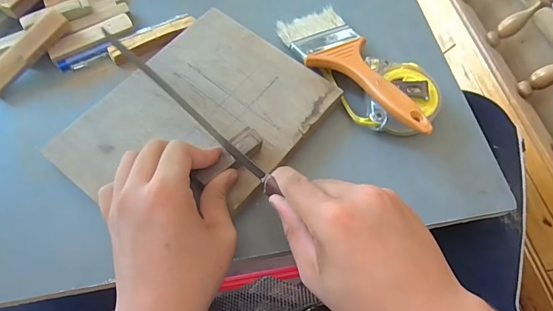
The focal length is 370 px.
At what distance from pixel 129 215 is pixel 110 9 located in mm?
259

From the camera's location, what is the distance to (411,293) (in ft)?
0.653

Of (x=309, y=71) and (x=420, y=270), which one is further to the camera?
(x=309, y=71)

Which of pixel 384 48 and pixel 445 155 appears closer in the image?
pixel 445 155

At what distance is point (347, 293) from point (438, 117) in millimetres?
215

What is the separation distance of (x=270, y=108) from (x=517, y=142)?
0.318 metres

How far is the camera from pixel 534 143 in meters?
0.575

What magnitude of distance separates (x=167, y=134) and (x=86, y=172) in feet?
0.235

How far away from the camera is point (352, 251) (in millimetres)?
199

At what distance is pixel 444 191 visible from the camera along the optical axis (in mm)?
326

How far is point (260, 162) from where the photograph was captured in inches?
12.27

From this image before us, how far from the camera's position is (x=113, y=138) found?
0.305 meters

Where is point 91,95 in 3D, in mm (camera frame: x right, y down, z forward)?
(-184, -59, 359)

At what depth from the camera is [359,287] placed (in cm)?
19.9

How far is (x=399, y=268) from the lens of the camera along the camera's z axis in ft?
0.659

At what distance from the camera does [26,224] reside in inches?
13.22

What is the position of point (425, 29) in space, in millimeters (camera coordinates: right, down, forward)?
(159, -134, 417)

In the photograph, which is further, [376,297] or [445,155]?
[445,155]

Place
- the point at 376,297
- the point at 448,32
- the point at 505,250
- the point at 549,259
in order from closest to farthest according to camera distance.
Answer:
the point at 376,297 → the point at 505,250 → the point at 549,259 → the point at 448,32

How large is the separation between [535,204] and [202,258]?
55.5cm

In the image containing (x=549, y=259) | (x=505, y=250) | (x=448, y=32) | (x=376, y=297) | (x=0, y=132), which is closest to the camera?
(x=376, y=297)

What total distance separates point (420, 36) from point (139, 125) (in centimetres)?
30.5

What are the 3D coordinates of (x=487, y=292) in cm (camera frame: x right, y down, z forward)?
(21.3, 14.0, 37.8)
